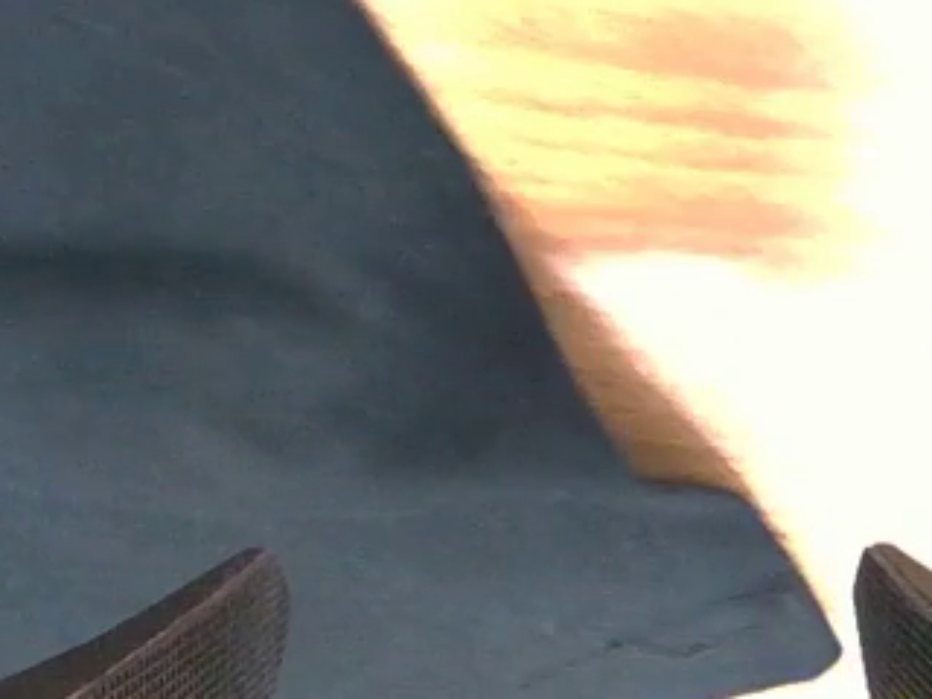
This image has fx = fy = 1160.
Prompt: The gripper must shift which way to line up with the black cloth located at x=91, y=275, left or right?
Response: left

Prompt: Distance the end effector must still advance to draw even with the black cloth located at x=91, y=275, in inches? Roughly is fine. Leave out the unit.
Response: 2

